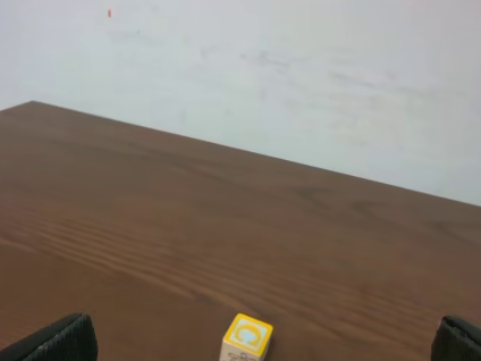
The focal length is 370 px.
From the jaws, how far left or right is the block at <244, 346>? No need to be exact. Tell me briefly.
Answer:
Approximately 1 centimetre left.
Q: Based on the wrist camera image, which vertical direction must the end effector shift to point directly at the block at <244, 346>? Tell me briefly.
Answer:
Down, toward the block at <244, 346>.
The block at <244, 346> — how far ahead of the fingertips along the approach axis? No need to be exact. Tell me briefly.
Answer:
Approx. 12 centimetres.
